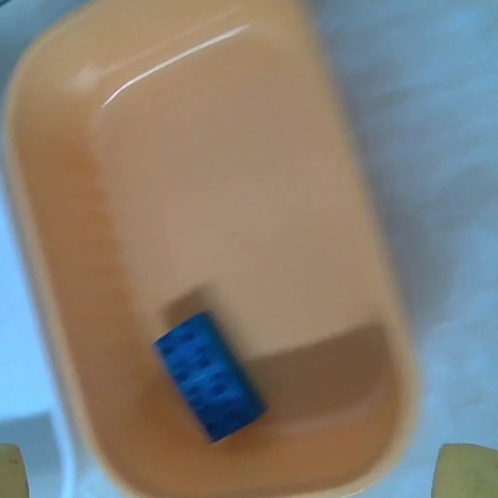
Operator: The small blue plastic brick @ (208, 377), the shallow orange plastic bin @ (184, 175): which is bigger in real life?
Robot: the shallow orange plastic bin
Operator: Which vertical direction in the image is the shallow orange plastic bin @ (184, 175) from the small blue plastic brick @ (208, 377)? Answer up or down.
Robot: up
